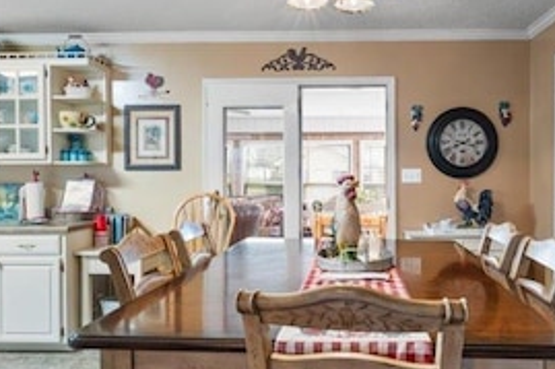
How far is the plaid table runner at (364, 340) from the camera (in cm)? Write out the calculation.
Endpoints: (274, 336), (434, 347)
True size ≈ 36.3 cm
Apparent size = √((434 − 274)² + (347 − 336)²) = 160 px
Focal length ≈ 560 px
Distance from the camera = focal length × true size / apparent size = 560 × 36.3 / 160 = 127.0 cm
